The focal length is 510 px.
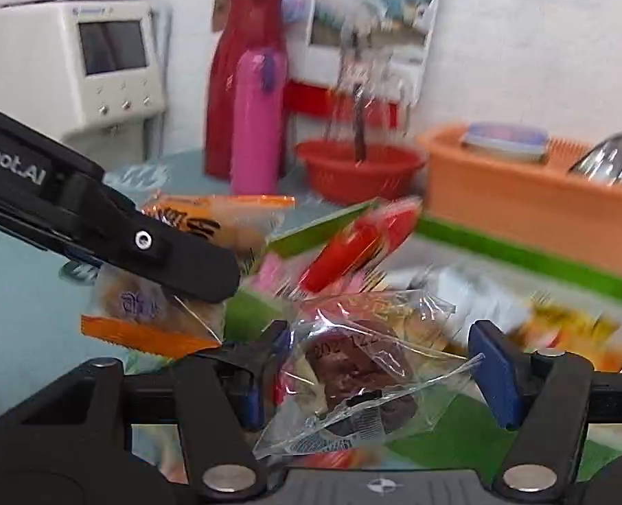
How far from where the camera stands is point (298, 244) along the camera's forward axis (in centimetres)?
39.4

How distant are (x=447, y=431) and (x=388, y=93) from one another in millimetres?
522

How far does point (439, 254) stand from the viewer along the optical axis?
1.421 feet

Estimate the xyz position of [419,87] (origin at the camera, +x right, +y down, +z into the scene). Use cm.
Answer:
(14.4, -22.4, 66.0)

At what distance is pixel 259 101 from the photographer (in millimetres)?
596

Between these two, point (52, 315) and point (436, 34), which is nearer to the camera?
point (52, 315)

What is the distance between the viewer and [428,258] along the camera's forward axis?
436 millimetres

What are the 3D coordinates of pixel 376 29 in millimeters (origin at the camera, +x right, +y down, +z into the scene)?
(87, -313, 669)

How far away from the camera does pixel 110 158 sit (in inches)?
33.44

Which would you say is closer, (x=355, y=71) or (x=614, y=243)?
(x=614, y=243)

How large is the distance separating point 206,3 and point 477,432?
0.81 meters

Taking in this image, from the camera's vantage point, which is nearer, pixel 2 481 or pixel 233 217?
pixel 2 481

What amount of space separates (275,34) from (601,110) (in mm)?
463

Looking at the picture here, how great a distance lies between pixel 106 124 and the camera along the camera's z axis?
776 millimetres

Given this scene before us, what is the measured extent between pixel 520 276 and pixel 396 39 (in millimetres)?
420

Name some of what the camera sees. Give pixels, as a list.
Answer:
- clear-wrapped brown cake (364, 377)

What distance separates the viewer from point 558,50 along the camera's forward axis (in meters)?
0.59

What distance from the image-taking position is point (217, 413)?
77 millimetres
